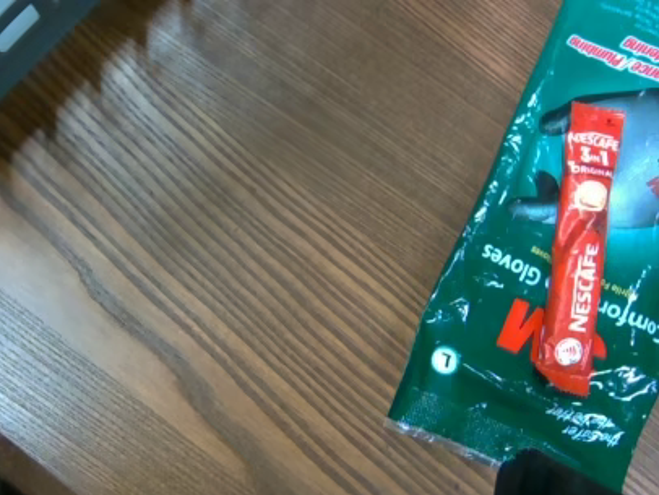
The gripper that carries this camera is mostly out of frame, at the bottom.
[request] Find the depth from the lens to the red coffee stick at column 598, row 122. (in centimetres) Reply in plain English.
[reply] The red coffee stick lies at roughly 28.6 cm from the camera.
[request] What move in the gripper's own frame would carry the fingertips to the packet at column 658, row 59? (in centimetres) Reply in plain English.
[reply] The three-part move needed to put the fingertips on the packet at column 658, row 59 is 22.1 cm to the right, 6.2 cm up and 24.5 cm forward.
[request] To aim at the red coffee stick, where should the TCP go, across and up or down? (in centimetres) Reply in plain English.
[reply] In the wrist camera view, aligning the jaws with the red coffee stick takes a move of 18.6 cm to the right and 3.0 cm up.
